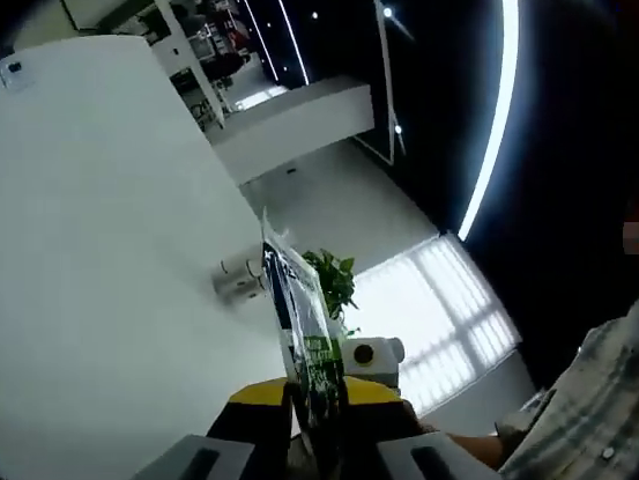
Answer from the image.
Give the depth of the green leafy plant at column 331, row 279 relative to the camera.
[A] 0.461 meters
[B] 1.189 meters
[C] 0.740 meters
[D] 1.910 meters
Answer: B
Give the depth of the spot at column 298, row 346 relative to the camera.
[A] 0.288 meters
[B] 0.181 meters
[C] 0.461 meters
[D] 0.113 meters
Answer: D
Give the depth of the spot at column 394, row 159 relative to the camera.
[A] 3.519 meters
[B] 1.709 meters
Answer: A
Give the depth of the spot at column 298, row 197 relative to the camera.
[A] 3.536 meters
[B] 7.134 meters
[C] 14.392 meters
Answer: A
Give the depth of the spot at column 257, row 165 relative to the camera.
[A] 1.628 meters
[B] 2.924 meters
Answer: B
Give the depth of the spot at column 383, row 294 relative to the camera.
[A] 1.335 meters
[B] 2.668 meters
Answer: B
